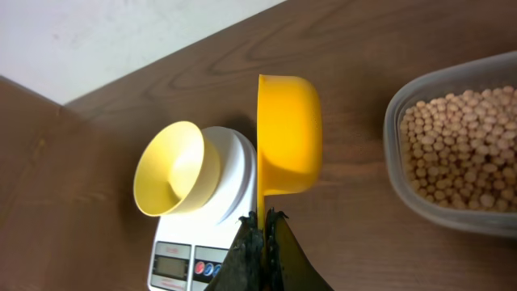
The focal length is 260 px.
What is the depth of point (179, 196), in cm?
34.7
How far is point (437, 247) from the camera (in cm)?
21.4
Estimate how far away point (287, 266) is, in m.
0.061
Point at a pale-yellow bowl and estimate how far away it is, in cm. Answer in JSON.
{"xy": [178, 169], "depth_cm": 36.2}
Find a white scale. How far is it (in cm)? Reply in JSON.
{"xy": [196, 234], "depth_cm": 32.3}
